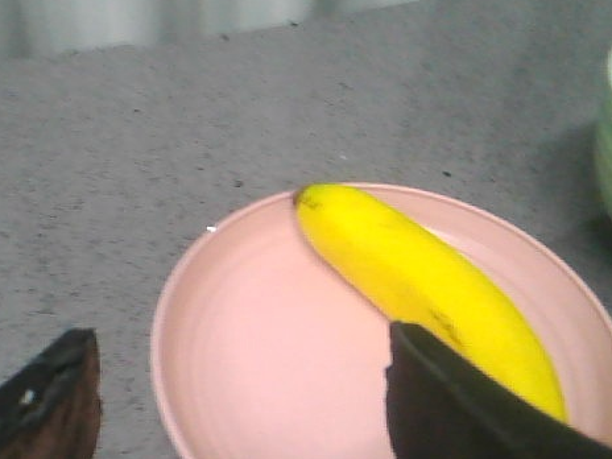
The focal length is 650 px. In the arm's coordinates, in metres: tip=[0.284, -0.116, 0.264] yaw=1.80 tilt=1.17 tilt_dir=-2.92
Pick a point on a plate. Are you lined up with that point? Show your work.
Plate: pixel (271, 352)
Going straight down, the gripper lands: below the picture
Gap right in the picture ≈ 0.023 m
Gap up in the picture ≈ 0.116 m
Picture right, in the arm's axes = (cos(yaw), sin(yaw)) = (cos(1.80), sin(1.80)) = (-0.227, 0.974)
Picture up, in the arm's axes = (-sin(yaw), cos(yaw)) = (-0.974, -0.227)
Move = gap right · picture right + gap up · picture up = 0.023 · (-0.227, 0.974) + 0.116 · (-0.974, -0.227) = (-0.118, -0.004) m
New position = tip + move = (0.284, -0.116) + (-0.118, -0.004) = (0.166, -0.120) m
Distance to move = √((-0.118)² + (-0.004)²) = 0.118 m
Lined up (within 0.02 m)? 0.118 ≥ 0.02, so no
